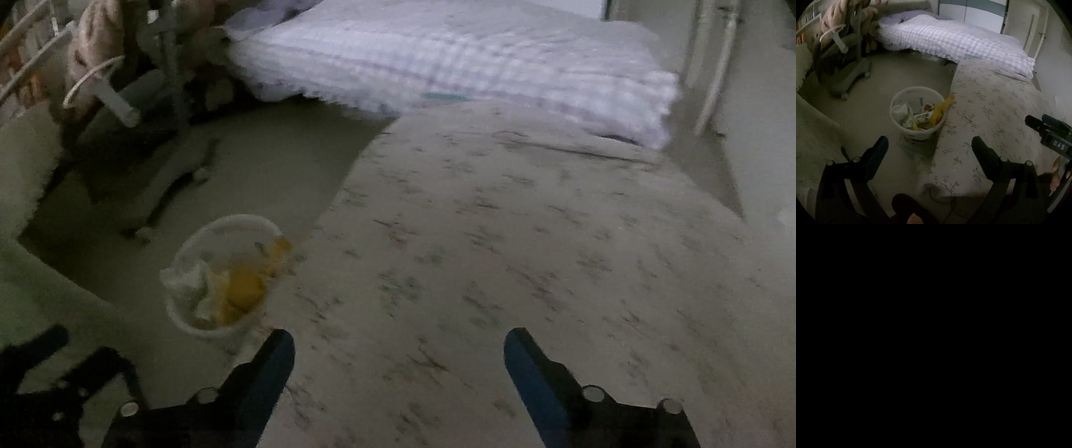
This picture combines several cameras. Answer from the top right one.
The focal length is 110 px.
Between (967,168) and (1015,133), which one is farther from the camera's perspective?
(1015,133)

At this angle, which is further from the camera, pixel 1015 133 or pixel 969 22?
pixel 969 22

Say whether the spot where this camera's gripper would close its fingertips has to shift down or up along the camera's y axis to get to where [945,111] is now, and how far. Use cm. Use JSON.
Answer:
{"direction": "up", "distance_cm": 2.5}

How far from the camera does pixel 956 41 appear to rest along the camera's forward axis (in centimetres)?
57.0

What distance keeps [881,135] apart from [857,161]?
56.4 cm

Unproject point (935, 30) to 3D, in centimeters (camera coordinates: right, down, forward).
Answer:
(4.0, -57.6, 63.0)

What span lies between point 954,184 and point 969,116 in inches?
7.60

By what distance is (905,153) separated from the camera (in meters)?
0.51

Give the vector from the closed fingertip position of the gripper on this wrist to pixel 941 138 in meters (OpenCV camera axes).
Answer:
(0.029, 0.042, 0.136)

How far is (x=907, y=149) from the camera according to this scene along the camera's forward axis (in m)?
0.41

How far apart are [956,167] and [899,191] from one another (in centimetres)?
38.1

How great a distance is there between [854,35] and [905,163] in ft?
3.56

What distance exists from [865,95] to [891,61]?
0.54 m

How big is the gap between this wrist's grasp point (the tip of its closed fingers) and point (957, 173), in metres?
0.15

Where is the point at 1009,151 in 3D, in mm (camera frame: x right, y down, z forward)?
(230, 125, 224)

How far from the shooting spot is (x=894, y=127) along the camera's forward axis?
0.60m

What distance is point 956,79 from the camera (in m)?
0.41

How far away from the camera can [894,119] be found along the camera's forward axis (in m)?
0.29

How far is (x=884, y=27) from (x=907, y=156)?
1.27 m

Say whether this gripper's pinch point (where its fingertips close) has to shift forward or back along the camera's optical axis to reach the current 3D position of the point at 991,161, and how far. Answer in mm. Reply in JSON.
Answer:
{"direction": "back", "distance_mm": 63}

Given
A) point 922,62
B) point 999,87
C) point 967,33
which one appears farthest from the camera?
point 922,62

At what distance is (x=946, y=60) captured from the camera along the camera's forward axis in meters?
1.04

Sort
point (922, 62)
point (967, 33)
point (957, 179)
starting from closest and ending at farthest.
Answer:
1. point (957, 179)
2. point (967, 33)
3. point (922, 62)

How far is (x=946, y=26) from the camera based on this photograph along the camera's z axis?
0.73 m

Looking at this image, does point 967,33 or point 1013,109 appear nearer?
point 1013,109

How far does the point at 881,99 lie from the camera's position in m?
0.73

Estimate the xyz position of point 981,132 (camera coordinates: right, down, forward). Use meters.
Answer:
(0.141, 0.065, 0.265)
